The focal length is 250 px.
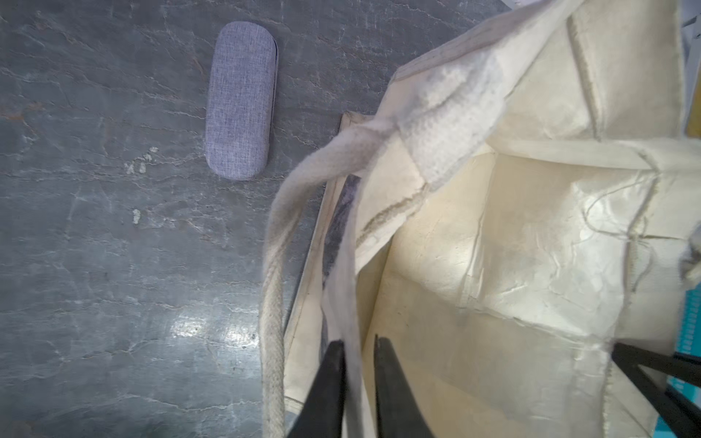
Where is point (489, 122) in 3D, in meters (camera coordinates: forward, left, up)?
(0.080, -0.044, 0.028)

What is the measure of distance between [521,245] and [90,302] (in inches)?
17.46

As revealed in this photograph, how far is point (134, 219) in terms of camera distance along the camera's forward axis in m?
0.258

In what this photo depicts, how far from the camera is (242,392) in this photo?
0.297 metres

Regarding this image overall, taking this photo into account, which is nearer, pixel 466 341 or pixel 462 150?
pixel 462 150

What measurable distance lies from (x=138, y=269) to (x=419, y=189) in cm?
31.1

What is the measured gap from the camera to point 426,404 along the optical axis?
0.270 m

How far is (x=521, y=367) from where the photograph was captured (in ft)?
0.786

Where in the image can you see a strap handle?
(273, 265)

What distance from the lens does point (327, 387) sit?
2.74 inches

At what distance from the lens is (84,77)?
24.2 centimetres

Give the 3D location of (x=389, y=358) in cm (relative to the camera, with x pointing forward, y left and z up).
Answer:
(8.1, -1.1, -4.4)

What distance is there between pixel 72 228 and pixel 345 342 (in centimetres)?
31.8

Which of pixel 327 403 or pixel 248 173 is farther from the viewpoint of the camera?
pixel 248 173

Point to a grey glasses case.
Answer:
(241, 102)

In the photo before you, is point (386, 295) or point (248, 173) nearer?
point (248, 173)

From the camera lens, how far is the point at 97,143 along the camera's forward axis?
0.246 m

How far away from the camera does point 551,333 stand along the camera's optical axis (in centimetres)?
23.6

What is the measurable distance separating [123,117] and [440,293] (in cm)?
39.8
